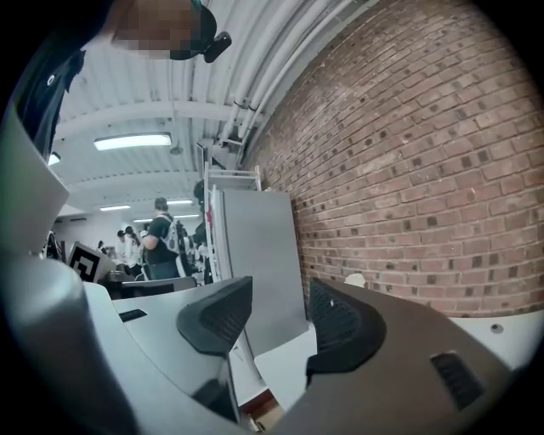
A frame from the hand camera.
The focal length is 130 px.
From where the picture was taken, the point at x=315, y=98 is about 699 mm away.
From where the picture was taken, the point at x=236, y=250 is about 700 mm away.
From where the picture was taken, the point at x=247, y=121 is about 1236 mm away.
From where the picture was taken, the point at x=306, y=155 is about 856 mm away.
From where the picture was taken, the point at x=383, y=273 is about 464 mm away.
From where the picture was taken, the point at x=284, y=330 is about 742 mm away.
